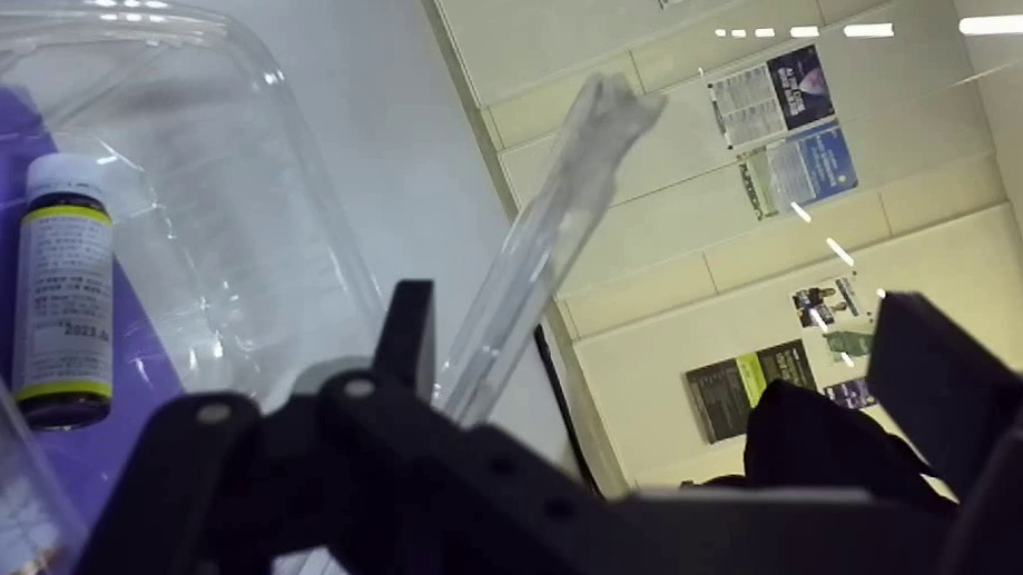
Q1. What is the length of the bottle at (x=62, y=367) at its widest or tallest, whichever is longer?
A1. approx. 8.4 cm

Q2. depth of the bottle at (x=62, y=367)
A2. approx. 21.7 cm

